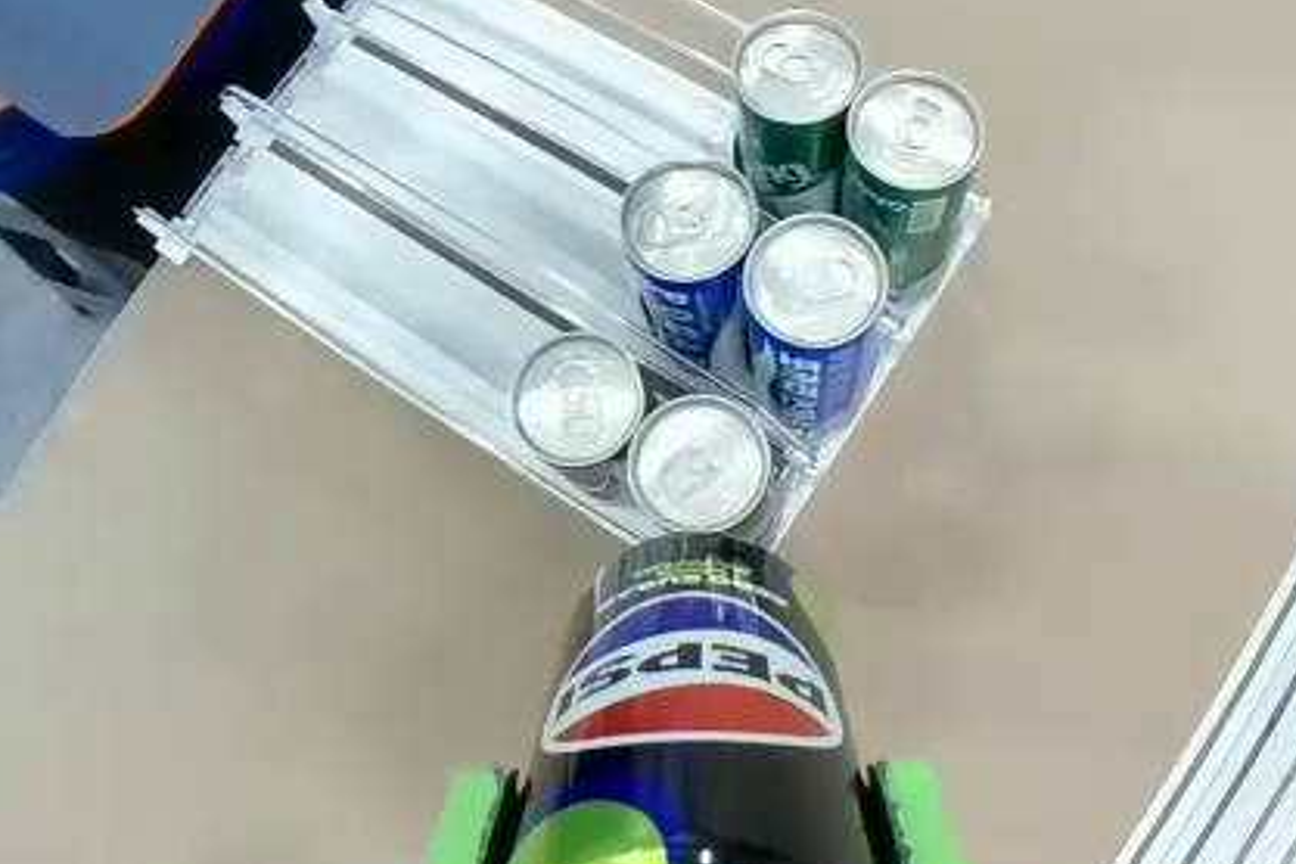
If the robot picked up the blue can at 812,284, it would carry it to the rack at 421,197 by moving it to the left in the frame.
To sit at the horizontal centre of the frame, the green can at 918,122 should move left.
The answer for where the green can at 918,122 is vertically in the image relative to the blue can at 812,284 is up.
